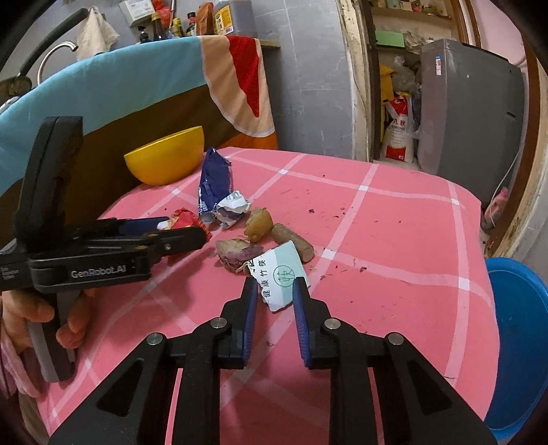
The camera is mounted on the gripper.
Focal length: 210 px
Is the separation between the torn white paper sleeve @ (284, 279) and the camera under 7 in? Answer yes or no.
Yes.

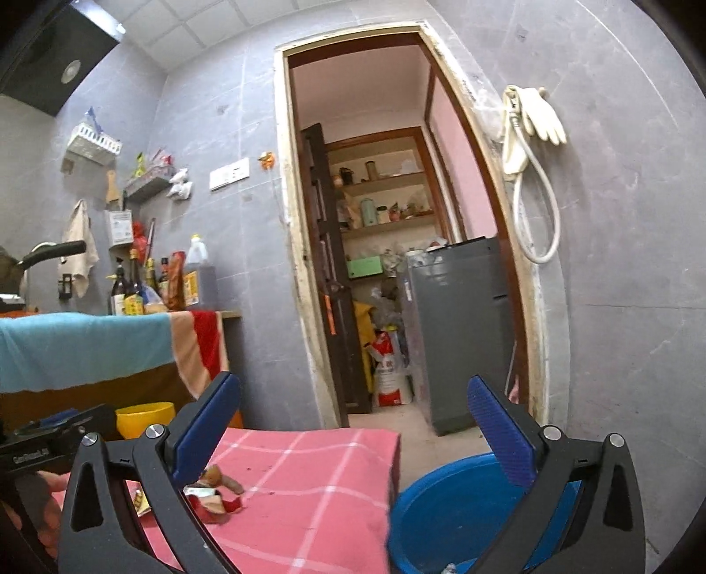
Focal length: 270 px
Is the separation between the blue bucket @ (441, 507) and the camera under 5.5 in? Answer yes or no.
No.

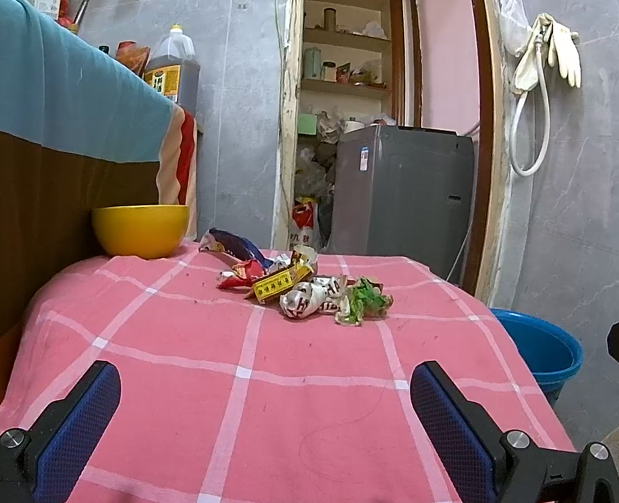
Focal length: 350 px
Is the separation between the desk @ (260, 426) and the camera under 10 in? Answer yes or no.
Yes.

